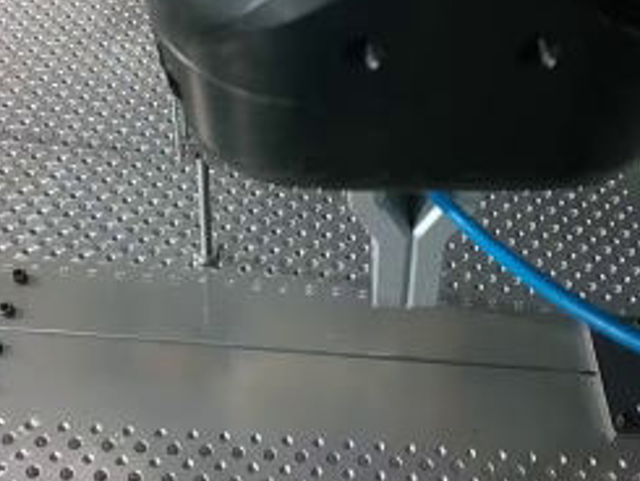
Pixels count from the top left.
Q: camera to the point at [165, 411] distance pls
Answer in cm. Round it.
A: Estimated at 52 cm.
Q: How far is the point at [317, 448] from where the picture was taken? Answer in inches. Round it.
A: Somewhere near 20 in.
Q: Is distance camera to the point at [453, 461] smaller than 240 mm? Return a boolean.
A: False
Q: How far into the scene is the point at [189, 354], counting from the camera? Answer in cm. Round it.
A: Maybe 55 cm.
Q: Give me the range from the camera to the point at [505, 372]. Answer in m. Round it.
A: I'd say 0.56 m.
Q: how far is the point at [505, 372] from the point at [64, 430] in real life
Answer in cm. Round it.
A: Straight line: 30 cm.
